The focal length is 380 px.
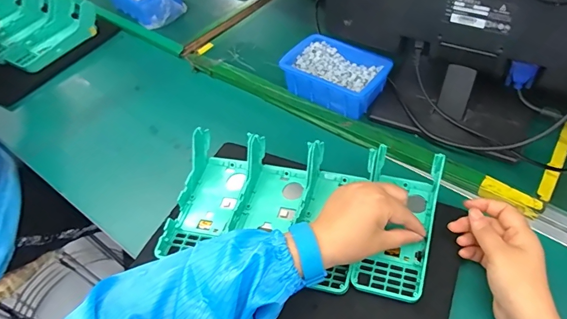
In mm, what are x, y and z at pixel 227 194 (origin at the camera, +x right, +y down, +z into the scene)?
(-70, 46, 502)

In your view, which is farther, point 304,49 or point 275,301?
point 304,49

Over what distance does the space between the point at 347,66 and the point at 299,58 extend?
7.3cm

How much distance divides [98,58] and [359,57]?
0.496 m

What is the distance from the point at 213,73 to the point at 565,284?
23.20 inches

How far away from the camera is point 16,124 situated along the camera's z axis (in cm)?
70.0

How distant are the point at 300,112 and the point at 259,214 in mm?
180

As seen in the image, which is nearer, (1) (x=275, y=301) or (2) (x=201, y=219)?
(1) (x=275, y=301)

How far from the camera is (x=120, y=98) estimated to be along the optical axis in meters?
0.791

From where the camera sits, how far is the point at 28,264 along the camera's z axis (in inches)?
31.32

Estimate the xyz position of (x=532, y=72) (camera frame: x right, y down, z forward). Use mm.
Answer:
(303, -107, 431)

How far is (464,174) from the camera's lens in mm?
457

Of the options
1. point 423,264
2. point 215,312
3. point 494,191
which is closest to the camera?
point 215,312

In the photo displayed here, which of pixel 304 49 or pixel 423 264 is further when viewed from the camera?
pixel 304 49

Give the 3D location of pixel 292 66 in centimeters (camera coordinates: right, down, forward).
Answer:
(1.6, -13.7, 57.0)

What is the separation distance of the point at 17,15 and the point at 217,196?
671 mm

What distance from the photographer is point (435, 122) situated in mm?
506

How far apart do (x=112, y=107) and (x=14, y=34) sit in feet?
0.782

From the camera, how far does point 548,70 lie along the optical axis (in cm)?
41.7

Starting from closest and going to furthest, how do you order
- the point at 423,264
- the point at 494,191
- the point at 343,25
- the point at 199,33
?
the point at 423,264 < the point at 494,191 < the point at 343,25 < the point at 199,33

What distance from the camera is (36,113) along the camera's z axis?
2.365ft

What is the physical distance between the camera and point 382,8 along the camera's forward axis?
0.493m

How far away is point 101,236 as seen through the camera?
903mm
